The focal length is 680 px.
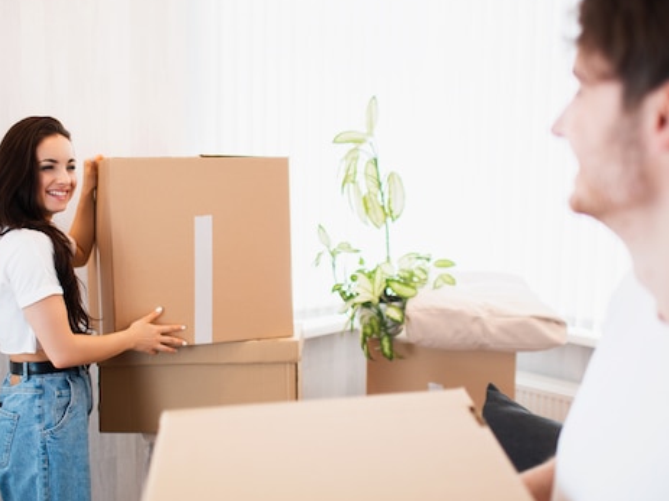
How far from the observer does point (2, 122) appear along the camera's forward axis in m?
1.81

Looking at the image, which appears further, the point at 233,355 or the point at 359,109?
the point at 359,109

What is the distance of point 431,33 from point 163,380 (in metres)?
1.63

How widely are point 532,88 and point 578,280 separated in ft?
2.29

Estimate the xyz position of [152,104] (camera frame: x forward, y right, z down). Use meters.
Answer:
(2.06, -0.56, -0.45)

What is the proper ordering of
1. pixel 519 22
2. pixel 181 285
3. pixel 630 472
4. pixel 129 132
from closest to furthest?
pixel 630 472, pixel 181 285, pixel 129 132, pixel 519 22

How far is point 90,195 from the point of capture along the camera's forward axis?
168 cm

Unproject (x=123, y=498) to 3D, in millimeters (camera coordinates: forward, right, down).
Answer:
(2147, -676, 796)

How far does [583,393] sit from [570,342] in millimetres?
1712

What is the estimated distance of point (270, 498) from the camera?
56cm

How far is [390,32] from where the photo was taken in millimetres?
2464

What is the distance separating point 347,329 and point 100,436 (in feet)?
3.03

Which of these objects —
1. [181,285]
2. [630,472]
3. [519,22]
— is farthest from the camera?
[519,22]

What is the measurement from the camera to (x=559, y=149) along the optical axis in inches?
93.5

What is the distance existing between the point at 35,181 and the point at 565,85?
1.73 m

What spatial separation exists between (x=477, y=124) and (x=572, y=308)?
0.75 m

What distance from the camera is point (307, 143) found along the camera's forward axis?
7.73 ft

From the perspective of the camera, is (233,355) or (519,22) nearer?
(233,355)

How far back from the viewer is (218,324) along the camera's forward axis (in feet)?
5.00

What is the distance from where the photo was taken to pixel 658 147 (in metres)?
0.64

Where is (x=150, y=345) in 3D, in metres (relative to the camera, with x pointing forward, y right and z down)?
(1.46, -0.40, 0.21)

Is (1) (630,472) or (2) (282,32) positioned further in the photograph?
(2) (282,32)

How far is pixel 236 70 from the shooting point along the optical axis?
2199mm
